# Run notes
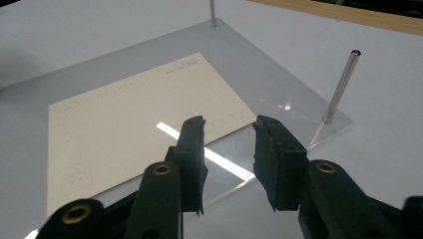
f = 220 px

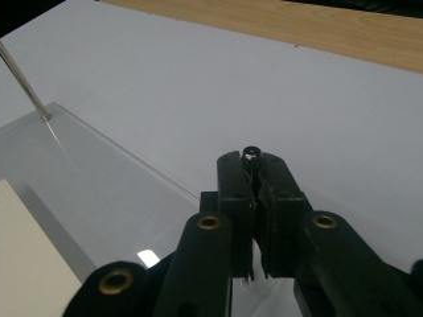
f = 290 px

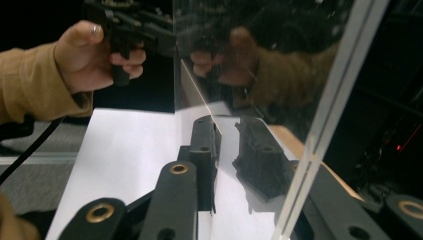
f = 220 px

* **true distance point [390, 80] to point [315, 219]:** 167.6 cm
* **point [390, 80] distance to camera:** 131.6 cm
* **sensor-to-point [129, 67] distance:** 31.5 cm
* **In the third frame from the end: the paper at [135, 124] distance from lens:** 21.3 cm
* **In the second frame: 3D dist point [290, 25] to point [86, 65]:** 21.0 cm
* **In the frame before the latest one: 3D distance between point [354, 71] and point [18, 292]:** 24.6 cm
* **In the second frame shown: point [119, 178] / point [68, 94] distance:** 13.3 cm
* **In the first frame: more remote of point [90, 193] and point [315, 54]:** Point [315, 54]
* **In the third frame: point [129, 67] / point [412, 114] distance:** 115.7 cm
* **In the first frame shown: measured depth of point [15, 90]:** 26.1 cm
